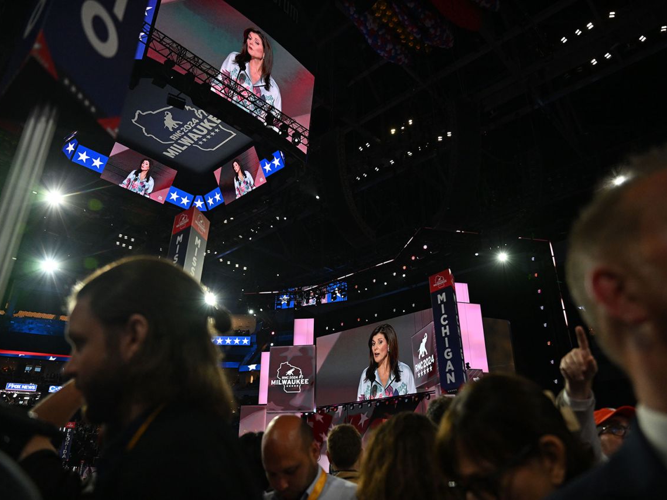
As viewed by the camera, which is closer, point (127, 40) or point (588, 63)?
point (127, 40)

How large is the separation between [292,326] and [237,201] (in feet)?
52.6

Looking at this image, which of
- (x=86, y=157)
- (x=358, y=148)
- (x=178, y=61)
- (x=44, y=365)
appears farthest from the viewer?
(x=44, y=365)

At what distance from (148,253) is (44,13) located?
43.8 feet

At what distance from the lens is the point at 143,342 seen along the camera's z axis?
1.35m

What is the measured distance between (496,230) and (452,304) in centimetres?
254

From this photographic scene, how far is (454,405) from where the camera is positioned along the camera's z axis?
5.44ft

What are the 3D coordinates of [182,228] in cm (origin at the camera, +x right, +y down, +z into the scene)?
(-210, -30, 611)

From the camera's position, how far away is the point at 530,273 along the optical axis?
14309 mm

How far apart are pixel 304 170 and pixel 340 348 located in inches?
382

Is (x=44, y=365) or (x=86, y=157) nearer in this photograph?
(x=86, y=157)

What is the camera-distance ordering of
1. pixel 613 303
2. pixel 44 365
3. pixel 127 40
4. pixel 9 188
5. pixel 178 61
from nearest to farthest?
pixel 613 303, pixel 9 188, pixel 127 40, pixel 178 61, pixel 44 365

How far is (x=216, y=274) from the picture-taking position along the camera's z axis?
1962 cm

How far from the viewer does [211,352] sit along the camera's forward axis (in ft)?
4.93

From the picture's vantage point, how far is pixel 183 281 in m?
1.52

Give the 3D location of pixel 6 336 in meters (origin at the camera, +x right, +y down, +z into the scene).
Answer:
(-19.27, 5.10, 26.18)

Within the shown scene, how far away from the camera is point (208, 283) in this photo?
20.3 metres

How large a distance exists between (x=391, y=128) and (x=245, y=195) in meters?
4.06

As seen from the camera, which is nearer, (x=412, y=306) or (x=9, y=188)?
(x=9, y=188)

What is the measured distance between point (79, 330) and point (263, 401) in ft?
61.1

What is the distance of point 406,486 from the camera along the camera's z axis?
2.26 m

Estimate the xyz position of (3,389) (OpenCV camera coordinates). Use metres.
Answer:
(-17.44, 7.37, 23.49)

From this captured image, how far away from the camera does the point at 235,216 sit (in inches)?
509
